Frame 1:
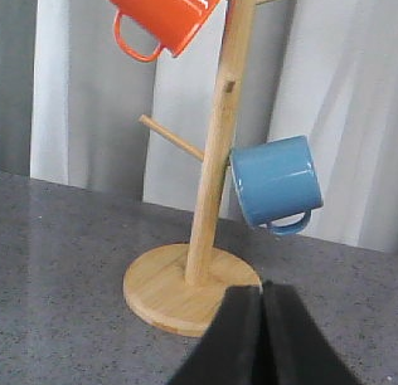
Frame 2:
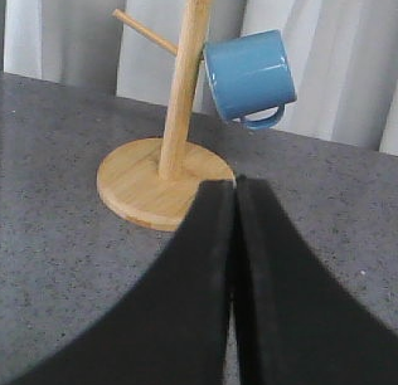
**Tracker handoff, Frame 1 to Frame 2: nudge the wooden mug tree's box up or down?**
up

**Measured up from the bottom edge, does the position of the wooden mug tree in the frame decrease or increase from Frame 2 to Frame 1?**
decrease

